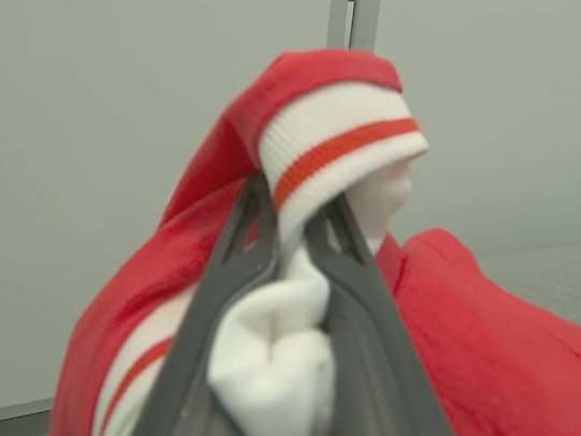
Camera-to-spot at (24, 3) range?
roughly 569 millimeters
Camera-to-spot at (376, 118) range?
roughly 92 millimeters
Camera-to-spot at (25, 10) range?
roughly 572 millimeters
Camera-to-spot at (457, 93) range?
roughly 902 millimeters
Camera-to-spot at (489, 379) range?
roughly 109 millimeters
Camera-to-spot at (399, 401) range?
roughly 66 millimeters
